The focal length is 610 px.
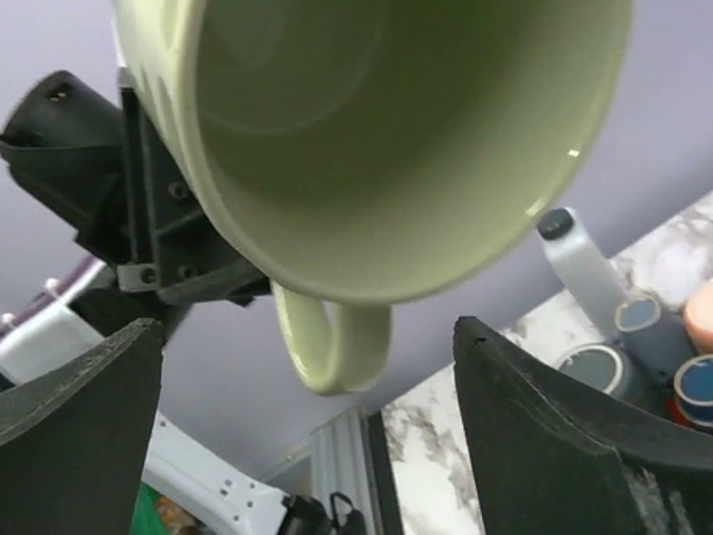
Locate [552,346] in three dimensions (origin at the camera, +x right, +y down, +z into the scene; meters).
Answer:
(0.241, 0.097, 0.764)

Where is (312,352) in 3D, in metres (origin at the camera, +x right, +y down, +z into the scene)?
(-0.011, 0.022, 0.156)

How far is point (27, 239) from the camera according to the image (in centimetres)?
75.4

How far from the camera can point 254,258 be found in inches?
4.03

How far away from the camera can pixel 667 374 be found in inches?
22.45

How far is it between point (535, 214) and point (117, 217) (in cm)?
24.1

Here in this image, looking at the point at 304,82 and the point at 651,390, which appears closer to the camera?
the point at 304,82

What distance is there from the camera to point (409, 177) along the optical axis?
15.4cm

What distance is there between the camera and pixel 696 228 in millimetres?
750

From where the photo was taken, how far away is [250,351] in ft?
2.874

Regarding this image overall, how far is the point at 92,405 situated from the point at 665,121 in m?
0.824

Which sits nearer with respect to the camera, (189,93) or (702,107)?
(189,93)

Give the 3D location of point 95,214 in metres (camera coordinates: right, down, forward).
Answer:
(-0.130, -0.026, 0.296)

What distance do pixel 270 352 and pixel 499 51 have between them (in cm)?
77.3

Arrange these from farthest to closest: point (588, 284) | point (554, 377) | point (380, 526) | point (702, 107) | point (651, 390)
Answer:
point (702, 107)
point (380, 526)
point (588, 284)
point (651, 390)
point (554, 377)

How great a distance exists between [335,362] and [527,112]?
0.071 meters

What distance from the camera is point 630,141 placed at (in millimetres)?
779

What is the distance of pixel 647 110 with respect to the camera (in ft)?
2.507

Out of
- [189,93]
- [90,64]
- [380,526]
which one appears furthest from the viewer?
[380,526]

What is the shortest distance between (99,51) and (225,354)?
43.5cm

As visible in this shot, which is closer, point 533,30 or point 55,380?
point 55,380

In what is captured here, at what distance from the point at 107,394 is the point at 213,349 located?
78.2 cm

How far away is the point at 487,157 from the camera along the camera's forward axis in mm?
143
